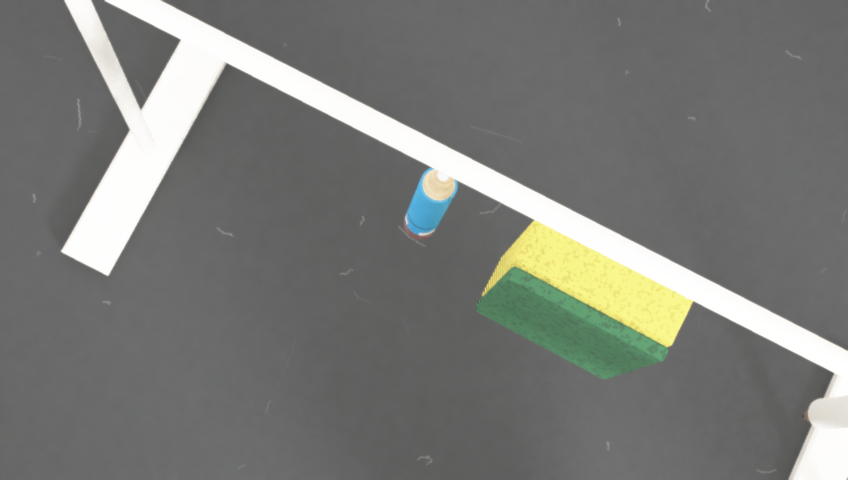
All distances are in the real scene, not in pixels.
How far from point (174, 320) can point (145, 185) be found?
3.30 inches

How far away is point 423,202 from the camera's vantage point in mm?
569

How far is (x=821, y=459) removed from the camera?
32.22 inches

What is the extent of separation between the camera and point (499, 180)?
51.5 cm

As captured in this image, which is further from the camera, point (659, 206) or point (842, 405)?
point (659, 206)

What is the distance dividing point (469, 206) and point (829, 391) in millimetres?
252

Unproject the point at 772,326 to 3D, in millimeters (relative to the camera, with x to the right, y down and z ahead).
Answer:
(135, 33, 514)

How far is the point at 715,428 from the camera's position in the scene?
2.716 ft

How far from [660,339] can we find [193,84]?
39.9cm

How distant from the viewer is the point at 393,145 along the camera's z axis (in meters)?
0.52

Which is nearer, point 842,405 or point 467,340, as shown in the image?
point 842,405

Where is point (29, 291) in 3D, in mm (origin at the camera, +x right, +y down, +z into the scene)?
(-238, 31, 804)

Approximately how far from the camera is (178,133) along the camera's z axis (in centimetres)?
81.6

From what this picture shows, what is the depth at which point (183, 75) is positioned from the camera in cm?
82.3

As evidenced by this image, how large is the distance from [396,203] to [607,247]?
0.33 m

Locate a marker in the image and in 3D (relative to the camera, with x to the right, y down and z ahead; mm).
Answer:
(429, 203), at (2, -15, 563)

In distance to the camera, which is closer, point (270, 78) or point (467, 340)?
point (270, 78)

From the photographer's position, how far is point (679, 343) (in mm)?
835
